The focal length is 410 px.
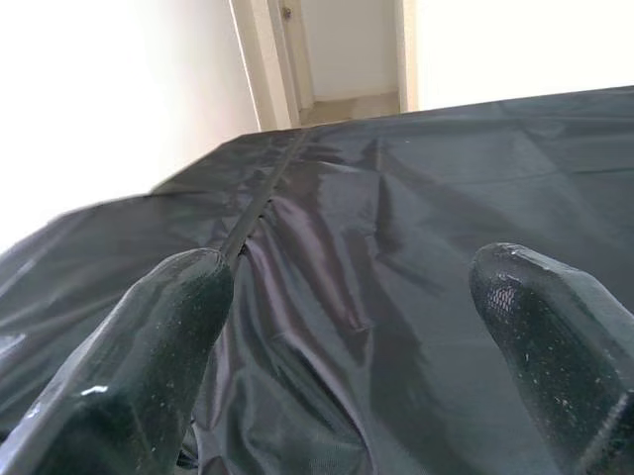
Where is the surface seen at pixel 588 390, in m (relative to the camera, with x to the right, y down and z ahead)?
(0.042, 0.024, 0.062)

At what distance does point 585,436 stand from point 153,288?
0.077m

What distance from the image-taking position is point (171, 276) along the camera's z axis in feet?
0.254

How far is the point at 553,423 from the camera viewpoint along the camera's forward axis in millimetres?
72

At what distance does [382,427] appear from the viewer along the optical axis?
173 mm

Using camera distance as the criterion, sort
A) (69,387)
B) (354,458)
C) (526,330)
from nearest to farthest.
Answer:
(69,387) → (526,330) → (354,458)

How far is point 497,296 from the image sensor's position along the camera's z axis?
8.8 cm

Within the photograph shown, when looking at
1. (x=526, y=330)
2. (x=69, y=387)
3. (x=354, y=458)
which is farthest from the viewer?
(x=354, y=458)

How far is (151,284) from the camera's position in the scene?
0.243 feet

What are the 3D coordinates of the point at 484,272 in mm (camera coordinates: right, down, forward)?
(38, 8, 94)

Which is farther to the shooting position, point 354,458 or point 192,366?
point 354,458

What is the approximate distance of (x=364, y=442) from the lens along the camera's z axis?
0.171 metres

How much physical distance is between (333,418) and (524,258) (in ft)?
0.424

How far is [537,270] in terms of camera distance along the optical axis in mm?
78

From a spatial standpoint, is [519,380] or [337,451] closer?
[519,380]

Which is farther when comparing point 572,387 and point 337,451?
point 337,451

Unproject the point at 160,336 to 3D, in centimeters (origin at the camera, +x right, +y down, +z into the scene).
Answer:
(-2.6, 1.6, 6.6)

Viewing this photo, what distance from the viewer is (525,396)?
8.1 centimetres

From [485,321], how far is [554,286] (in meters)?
0.026

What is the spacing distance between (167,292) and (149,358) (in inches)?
0.55

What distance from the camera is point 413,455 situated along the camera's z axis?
6.27 inches

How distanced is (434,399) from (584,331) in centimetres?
12.4

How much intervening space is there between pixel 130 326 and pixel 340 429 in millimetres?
138
